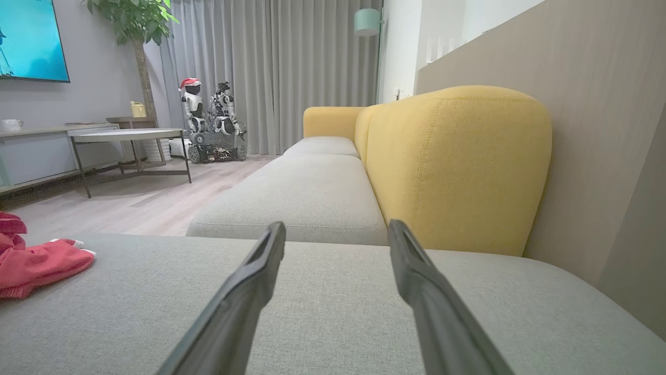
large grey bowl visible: no
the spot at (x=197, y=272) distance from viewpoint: 38.4 centimetres
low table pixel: (x=130, y=138)
